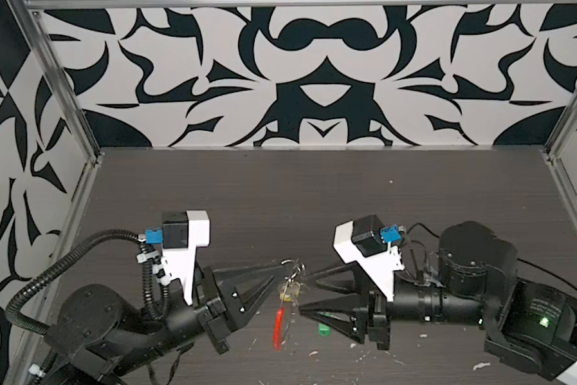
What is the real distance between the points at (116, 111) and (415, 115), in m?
0.745
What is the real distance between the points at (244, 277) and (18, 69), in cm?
77.4
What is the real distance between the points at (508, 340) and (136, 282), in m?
0.363
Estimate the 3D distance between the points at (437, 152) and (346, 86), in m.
0.294
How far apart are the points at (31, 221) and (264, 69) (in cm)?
59.5
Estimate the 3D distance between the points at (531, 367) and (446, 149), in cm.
84.1
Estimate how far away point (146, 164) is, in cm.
126.4
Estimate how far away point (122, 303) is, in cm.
44.7
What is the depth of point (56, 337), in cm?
43.1
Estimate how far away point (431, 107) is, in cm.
118.5
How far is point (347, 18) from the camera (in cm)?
100.3
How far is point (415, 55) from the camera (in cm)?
108.4
